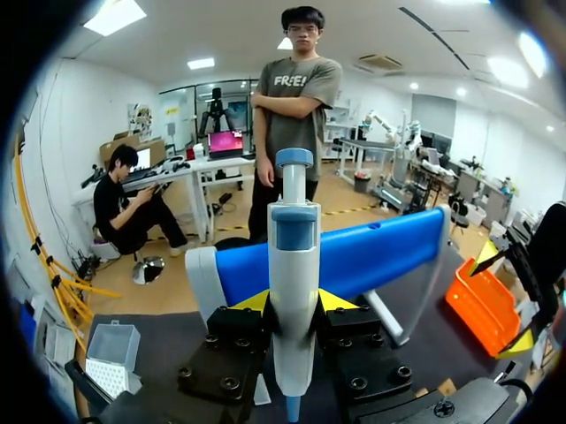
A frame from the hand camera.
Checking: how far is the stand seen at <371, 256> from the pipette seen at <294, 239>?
approximately 10.9 cm
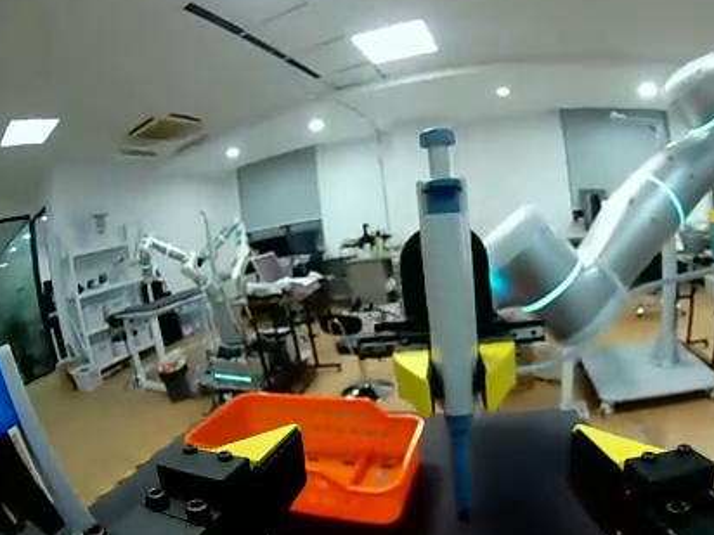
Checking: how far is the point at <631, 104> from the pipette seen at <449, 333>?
approximately 552.3 cm
